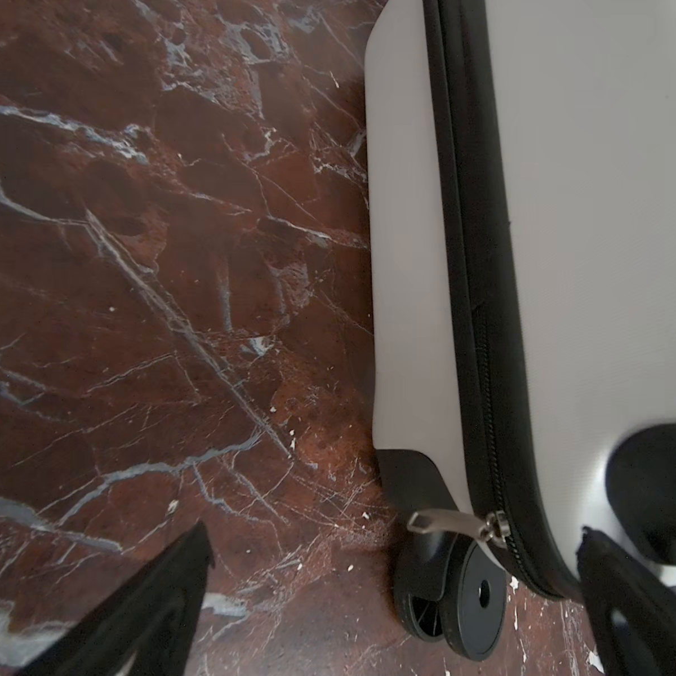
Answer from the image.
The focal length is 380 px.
Is the luggage near <655, 327> left or right of the robot hand? -> Right.
What lateral correction lines the TCP up with the wheel near <475, 599>? -> Right 45 mm.
how much further does the gripper need to advance to be level with the luggage near <655, 327> -> About 34 mm.
How much reach is still needed along the approach axis to get level with the wheel near <475, 599>? -> About 58 mm.
